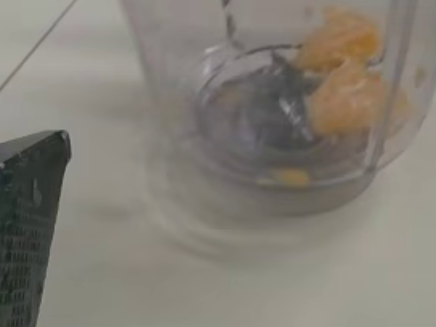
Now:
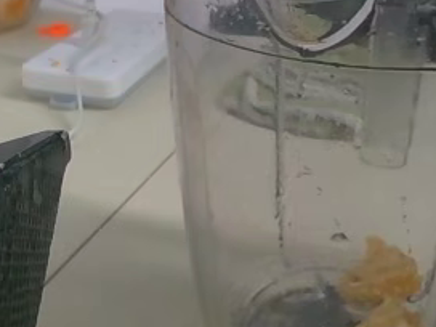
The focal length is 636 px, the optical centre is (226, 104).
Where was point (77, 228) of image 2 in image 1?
[14, 49]
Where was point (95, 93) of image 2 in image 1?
out of view
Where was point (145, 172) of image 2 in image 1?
out of view
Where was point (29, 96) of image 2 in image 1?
out of view
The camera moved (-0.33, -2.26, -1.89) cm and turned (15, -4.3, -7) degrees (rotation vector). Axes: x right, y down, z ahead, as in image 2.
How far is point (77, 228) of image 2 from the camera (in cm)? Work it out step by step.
Match in image 1: (14, 49)
Lens distortion: small
With the camera's turn undone = (14, 49) rotated by (-15, 4.3, 7) degrees = (63, 193)
Parallax in y = 193 − 228 = -35 px
Pixels from centre = 193 − 104 = 89 px
Depth = (focal length × move down − pixels from centre × move ahead) / parallax = (636 × (-2.26) − 89 × (-1.89)) / (-35) = (-1437.36 − (-168.21)) / (-35) = -1269.15 / (-35) = 36.3 cm
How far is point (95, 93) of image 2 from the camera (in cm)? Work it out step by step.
Match in image 1: out of view, so can't triangulate
Depth ≈ 48.5 cm
